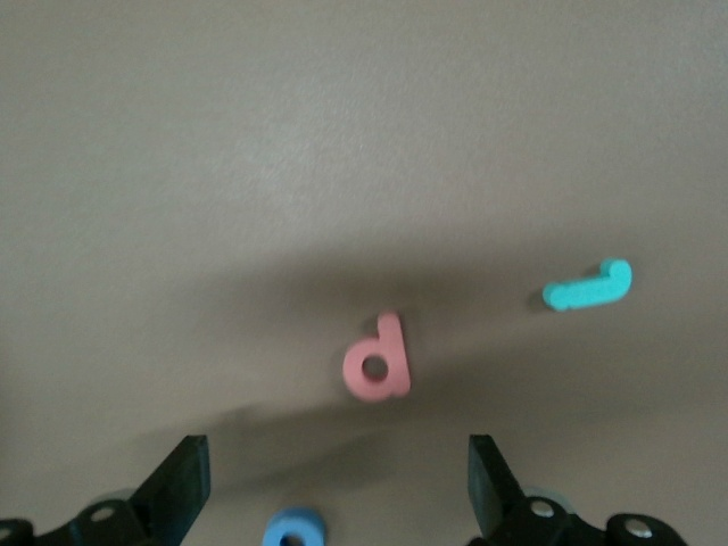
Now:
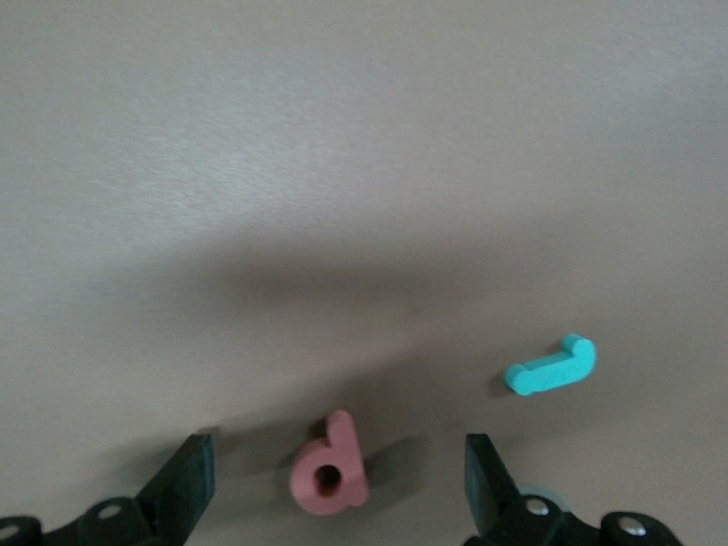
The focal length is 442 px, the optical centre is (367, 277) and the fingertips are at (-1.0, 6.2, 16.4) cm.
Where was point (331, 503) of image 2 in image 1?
[378, 389]
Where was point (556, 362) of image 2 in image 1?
[593, 280]
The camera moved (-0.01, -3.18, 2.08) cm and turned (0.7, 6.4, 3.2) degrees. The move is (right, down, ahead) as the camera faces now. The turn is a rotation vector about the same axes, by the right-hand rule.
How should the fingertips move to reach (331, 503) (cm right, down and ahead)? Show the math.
In image 1: (378, 389)
Lens distortion: small
Without the rotation = (378, 389) rotated by (-0.7, -6.4, -3.2) degrees = (335, 396)
Parallax in y = 396 - 503 = -107 px
Pixels from centre = 396 - 277 = 119 px
Depth = (focal length * move down - pixels from centre * move ahead) / parallax = (442 * (-3.18) - 119 * 2.08) / (-107) = (-1405.56 - 247.52) / (-107) = -1653.08 / (-107) = 15.4 cm
Right of the camera = (x - centre x) * depth / focal length = (331 - 367) * 15.4 / 442 = -1.3 cm
Down from the camera = (y - centre y) * depth / focal length = (503 - 277) * 15.4 / 442 = 7.9 cm
Offset = (right, down, depth) - fingertips = (-1.3, 7.9, 15.4) - (-1.0, 6.2, 16.4) = (-0.3, 1.7, -1.0) cm
Between the fingers? maybe
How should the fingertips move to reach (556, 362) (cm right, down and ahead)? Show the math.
In image 1: (593, 280)
Lens distortion: small
Without the rotation = (593, 280) rotated by (-0.7, -6.4, -3.2) degrees = (534, 274)
Parallax in y = 274 - 362 = -88 px
Pixels from centre = 274 - 277 = -3 px
Depth = (focal length * move down - pixels from centre * move ahead) / parallax = (442 * (-3.18) - (-3) * 2.08) / (-88) = (-1405.56 - (-6.24)) / (-88) = -1399.32 / (-88) = 15.9 cm
Right of the camera = (x - centre x) * depth / focal length = (556 - 367) * 15.9 / 442 = 6.8 cm
Down from the camera = (y - centre y) * depth / focal length = (362 - 277) * 15.9 / 442 = 3.1 cm
Offset = (right, down, depth) - fingertips = (6.8, 3.1, 15.9) - (-1.0, 6.2, 16.4) = (7.8, -3.1, -0.5) cm
Between the fingers? no
